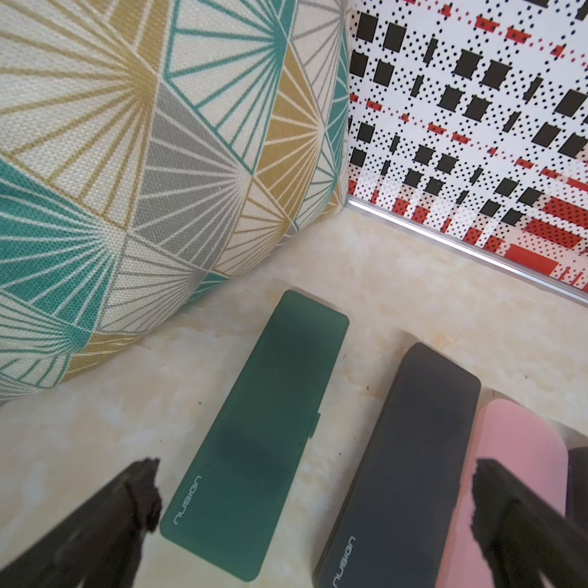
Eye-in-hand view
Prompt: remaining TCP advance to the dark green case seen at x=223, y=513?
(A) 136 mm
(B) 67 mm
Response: B

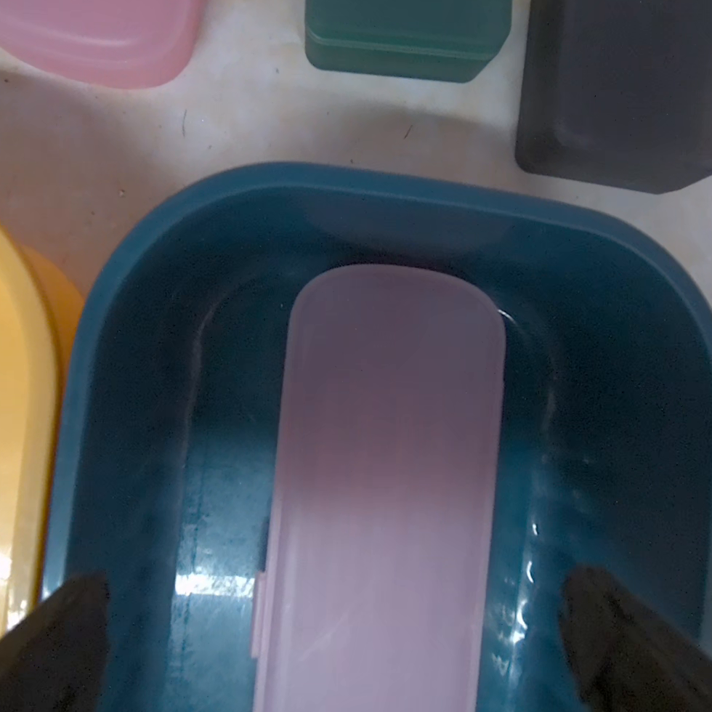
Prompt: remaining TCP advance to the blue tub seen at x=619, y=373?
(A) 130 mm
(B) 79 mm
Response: B

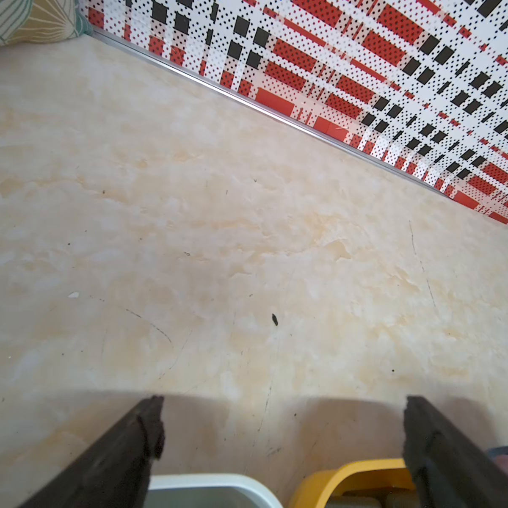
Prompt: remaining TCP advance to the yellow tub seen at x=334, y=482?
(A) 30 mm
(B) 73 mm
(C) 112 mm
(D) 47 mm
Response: D

